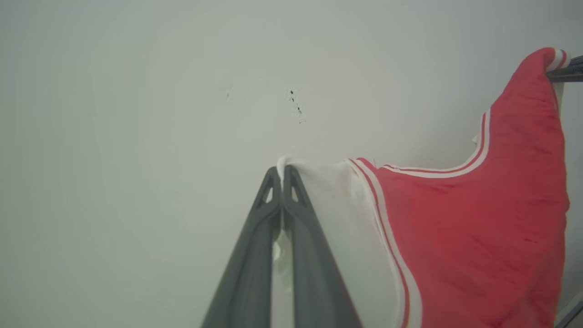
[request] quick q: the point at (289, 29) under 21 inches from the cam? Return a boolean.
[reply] true
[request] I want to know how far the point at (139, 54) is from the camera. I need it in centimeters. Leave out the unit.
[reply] 37.1
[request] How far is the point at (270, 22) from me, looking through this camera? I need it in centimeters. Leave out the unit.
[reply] 40.7
